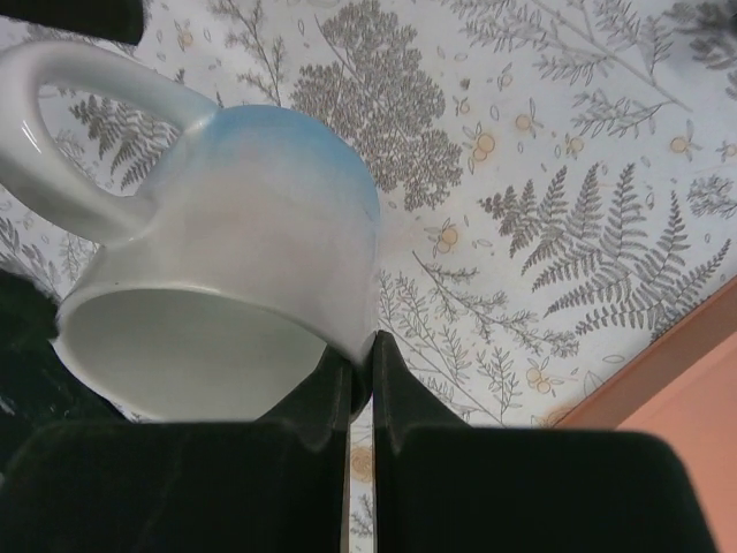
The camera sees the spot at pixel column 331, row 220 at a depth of 12.9cm.
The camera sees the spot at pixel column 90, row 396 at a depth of 34.9cm.
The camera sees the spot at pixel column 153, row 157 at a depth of 30.8cm.
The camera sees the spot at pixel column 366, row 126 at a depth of 28.2cm.
